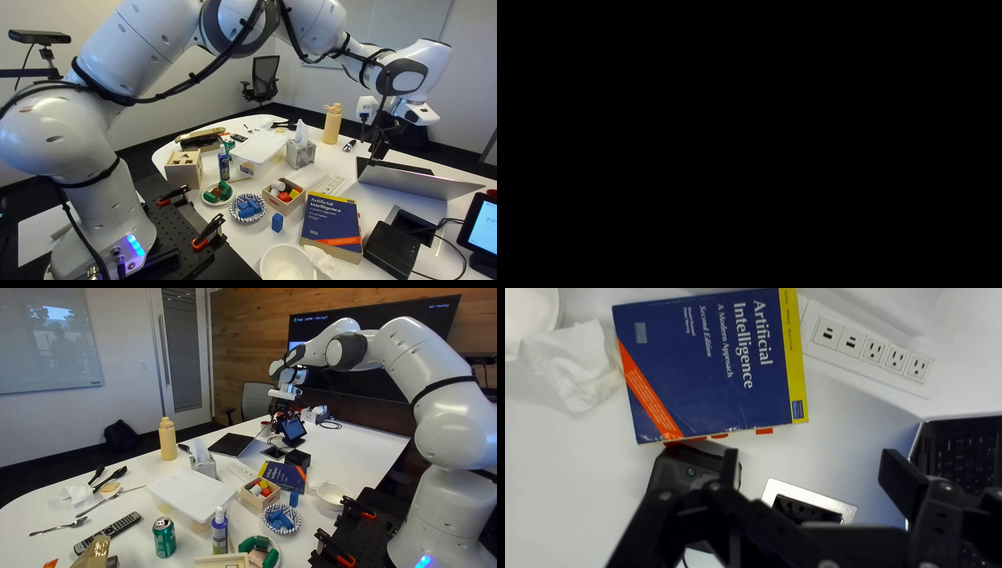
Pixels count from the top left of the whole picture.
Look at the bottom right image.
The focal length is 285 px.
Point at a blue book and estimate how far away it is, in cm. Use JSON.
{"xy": [711, 366], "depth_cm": 38.6}
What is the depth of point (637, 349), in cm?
37.6
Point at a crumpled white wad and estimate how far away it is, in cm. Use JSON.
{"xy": [578, 366], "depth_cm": 37.2}
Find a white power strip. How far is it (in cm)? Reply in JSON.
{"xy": [865, 351], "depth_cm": 44.3}
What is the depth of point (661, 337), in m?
0.377
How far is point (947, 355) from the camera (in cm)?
45.5
